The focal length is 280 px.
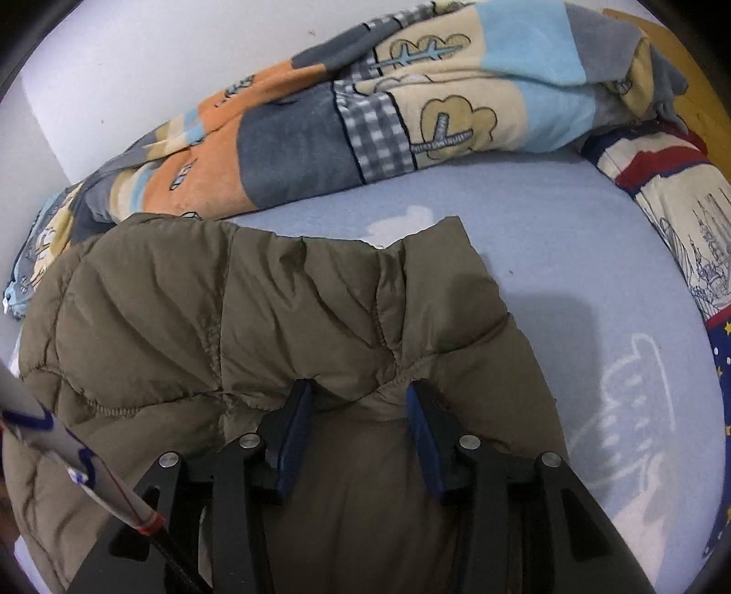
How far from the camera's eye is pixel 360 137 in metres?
0.221

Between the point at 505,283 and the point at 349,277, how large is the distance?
11.4 cm

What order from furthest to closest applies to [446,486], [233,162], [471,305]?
[233,162]
[471,305]
[446,486]

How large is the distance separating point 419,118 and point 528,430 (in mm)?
258

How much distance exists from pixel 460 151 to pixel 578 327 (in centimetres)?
20.2

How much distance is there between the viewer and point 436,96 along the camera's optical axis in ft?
0.650

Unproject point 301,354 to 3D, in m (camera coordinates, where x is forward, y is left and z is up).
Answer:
(0.128, 0.027, -0.018)

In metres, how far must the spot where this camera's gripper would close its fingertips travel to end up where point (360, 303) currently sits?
0.042

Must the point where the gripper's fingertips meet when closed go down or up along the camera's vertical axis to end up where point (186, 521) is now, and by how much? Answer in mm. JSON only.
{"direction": "down", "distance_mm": 17}

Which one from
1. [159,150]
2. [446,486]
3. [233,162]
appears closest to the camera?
[446,486]

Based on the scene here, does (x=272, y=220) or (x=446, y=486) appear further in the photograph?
(x=272, y=220)

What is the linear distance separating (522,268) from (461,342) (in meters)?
0.103

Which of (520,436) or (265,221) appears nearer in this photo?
(520,436)

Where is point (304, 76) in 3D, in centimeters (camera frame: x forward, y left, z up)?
(25.6, 7.1, 30.3)

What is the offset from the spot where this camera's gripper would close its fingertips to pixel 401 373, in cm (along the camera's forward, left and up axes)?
(0.1, -1.8, 0.9)

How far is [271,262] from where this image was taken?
0.443 feet

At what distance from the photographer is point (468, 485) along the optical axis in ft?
0.197

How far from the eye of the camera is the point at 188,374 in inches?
4.78

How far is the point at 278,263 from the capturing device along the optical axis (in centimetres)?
13.3

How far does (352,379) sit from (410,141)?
0.735 ft

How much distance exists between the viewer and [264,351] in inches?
4.93

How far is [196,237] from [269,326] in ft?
0.224

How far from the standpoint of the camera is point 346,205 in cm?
25.2

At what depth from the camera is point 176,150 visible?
0.273 meters

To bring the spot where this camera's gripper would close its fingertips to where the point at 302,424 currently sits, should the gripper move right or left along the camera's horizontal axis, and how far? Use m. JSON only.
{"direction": "left", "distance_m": 0.022}

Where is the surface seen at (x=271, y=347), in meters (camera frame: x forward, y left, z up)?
(0.125, 0.041, -0.015)

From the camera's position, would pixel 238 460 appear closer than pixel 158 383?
Yes
